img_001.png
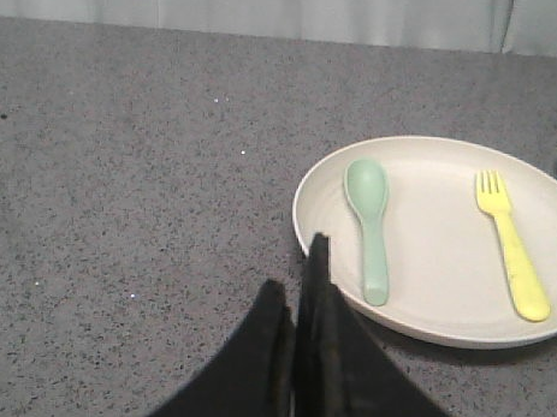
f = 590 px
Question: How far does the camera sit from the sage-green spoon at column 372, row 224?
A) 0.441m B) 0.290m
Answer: A

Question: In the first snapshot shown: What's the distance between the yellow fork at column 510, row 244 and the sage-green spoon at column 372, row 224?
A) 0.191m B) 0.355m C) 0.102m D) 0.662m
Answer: C

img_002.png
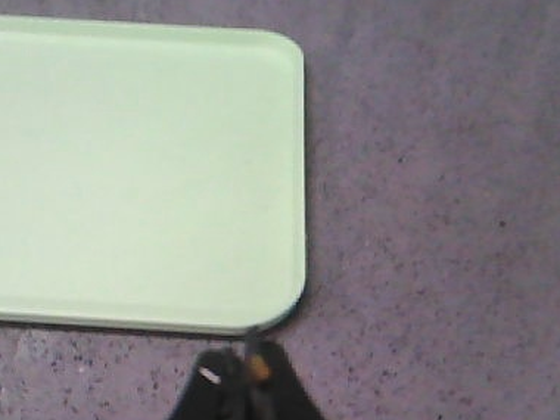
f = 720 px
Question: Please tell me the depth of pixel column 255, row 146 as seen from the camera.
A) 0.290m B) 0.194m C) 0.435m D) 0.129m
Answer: C

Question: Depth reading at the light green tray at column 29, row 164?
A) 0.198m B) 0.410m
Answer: B

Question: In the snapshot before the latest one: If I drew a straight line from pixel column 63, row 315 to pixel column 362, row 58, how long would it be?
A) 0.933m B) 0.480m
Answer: B

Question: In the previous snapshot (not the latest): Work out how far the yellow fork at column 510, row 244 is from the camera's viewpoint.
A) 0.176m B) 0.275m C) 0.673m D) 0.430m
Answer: D

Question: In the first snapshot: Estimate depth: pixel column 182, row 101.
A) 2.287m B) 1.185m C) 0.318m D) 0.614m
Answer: D

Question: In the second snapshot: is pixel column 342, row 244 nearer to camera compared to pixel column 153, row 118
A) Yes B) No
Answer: A

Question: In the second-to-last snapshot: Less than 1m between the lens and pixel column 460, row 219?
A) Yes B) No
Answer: A

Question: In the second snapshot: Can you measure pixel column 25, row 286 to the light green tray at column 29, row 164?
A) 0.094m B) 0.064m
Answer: A

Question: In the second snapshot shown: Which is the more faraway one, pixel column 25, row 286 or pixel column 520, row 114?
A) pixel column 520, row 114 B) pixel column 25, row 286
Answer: A

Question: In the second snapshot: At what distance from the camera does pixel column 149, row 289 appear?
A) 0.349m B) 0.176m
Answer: A

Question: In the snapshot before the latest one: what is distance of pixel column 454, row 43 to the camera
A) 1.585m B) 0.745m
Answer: B

